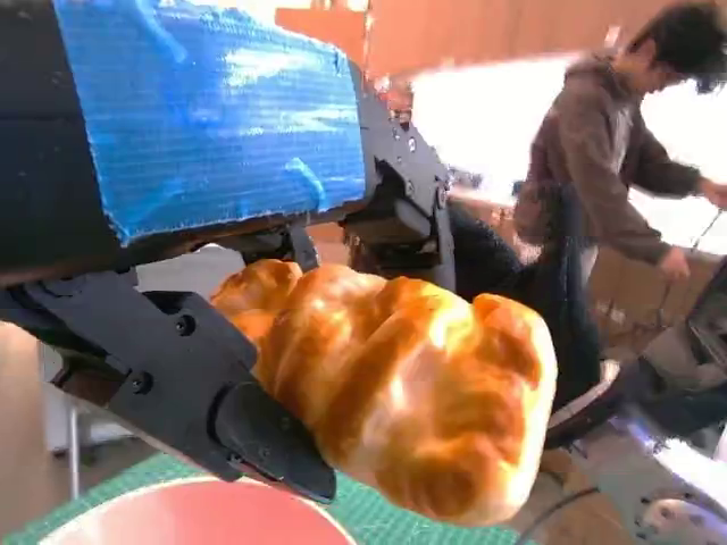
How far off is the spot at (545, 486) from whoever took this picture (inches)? 62.4 in.
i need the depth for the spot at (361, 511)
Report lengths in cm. 41.8 cm.
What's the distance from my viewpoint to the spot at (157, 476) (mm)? 433 mm.
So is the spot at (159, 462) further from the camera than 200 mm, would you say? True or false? True.
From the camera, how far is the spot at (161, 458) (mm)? 457 mm.
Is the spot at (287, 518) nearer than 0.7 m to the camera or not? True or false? True.
